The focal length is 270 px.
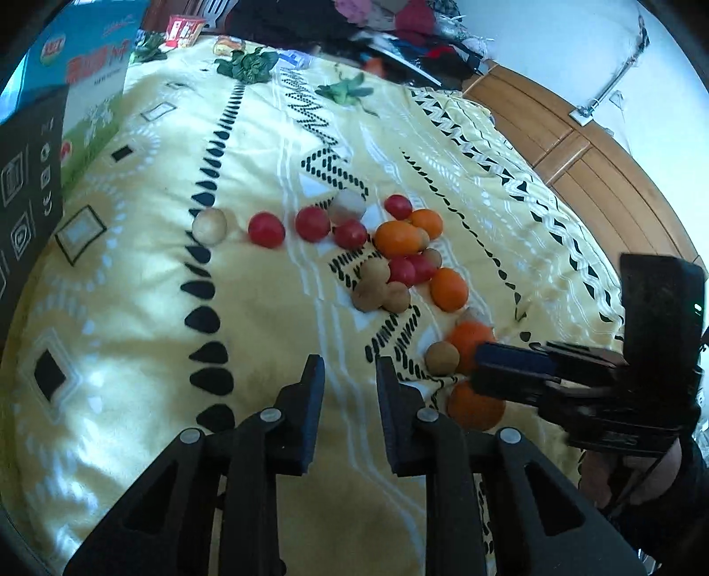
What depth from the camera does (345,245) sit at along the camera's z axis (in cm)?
21.6

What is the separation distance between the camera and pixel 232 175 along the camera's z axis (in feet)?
0.645

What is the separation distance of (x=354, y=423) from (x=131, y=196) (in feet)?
0.655

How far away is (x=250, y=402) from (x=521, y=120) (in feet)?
4.303

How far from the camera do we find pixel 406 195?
1.020 feet

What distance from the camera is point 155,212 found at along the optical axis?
135 millimetres

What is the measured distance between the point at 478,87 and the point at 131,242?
1.503m

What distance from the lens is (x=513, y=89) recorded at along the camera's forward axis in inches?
32.35

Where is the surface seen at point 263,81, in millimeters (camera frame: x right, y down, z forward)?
(-183, -434, 403)

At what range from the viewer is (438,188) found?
0.401 metres

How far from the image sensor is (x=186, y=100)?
0.215 metres

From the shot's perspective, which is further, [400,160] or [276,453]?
[400,160]

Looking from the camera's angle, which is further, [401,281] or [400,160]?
[400,160]

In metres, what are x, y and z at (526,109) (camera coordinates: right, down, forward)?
(0.744, -0.803, 0.793)

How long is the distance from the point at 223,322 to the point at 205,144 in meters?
0.185

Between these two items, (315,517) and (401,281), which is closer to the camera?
(315,517)

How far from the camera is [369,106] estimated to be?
58.6 cm

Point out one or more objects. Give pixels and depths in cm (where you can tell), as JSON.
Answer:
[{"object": "wooden board", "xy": [576, 146]}, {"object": "yellow patterned blanket", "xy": [132, 310], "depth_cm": 10.1}]
